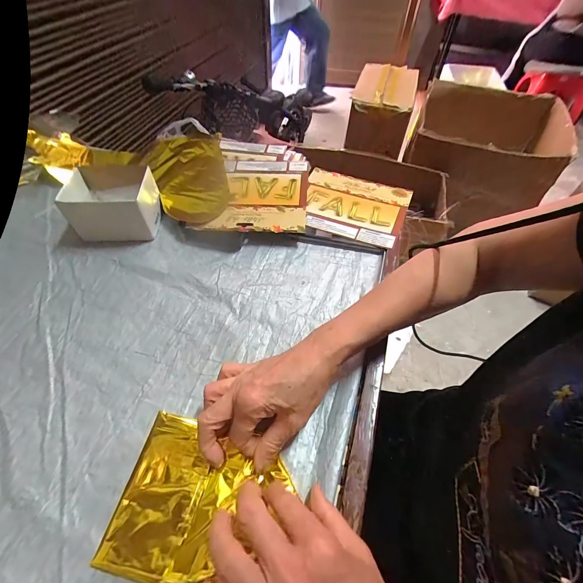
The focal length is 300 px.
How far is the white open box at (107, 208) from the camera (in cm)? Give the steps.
Edge pixels: (54, 201), (160, 201)
Physical span ≈ 17.4 cm
Span in the image = 160 − 54 = 106 px
Distance = focal length × physical span ÷ span in the image = 300 × 17.4 ÷ 106 = 49.2 cm
